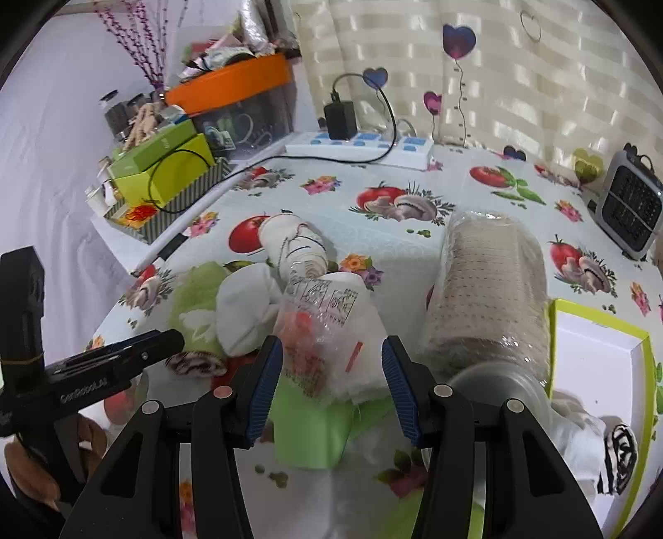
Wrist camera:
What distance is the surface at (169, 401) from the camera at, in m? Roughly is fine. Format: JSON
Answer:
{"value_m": 0.17}
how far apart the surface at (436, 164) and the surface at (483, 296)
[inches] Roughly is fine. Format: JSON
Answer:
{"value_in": 12}
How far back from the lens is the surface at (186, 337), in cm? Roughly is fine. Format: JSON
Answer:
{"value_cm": 17}
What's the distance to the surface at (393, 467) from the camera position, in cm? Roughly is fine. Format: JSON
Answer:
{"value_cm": 12}
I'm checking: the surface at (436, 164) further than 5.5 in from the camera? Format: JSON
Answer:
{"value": true}
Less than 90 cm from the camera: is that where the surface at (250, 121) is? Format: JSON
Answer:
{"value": true}
